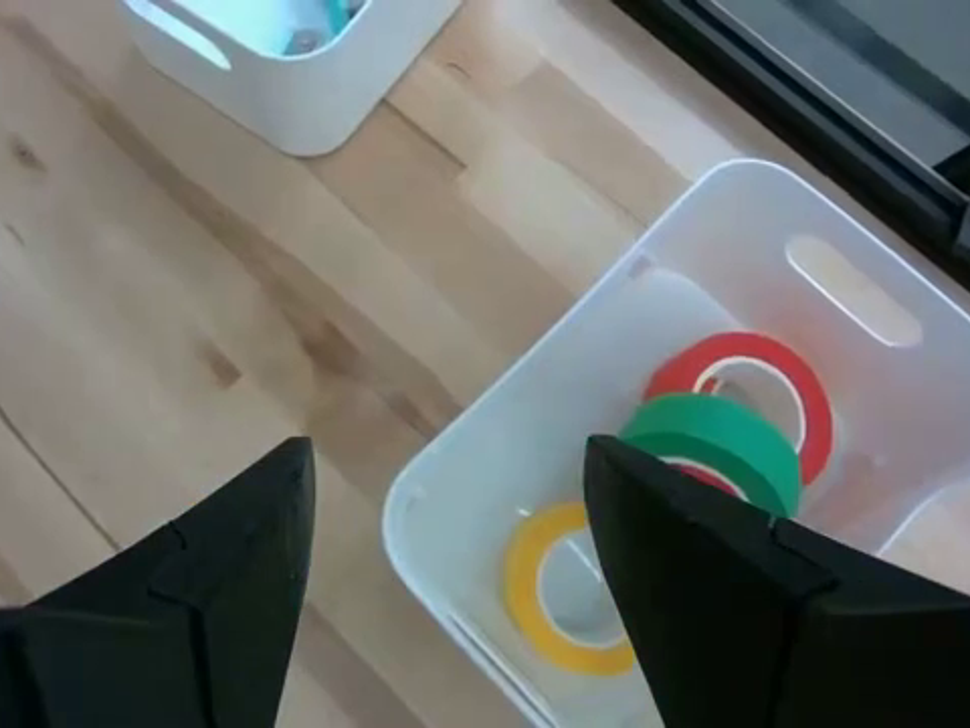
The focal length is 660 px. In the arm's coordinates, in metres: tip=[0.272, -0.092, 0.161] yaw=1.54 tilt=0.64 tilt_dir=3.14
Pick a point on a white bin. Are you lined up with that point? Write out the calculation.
White bin: pixel (471, 464)
Spot straight below the gripper: (437, 522)
Gap right in the picture ≈ 0.014 m
Gap up in the picture ≈ 0.024 m
Picture right, in the arm's axes = (cos(yaw), sin(yaw)) = (cos(1.54), sin(1.54)) = (0.031, 1.000)
Picture up, in the arm's axes = (-sin(yaw), cos(yaw)) = (-1.000, 0.031)
Move = gap right × picture right + gap up × picture up = 0.014 × (0.031, 1.000) + 0.024 × (-1.000, 0.031) = (-0.024, 0.015) m
New position = tip + move = (0.272, -0.092) + (-0.024, 0.015) = (0.248, -0.077) m
Distance to move = √((-0.024)² + 0.015²) = 0.028 m
Lined up (within 0.02 m)? 0.028 ≥ 0.02, so no
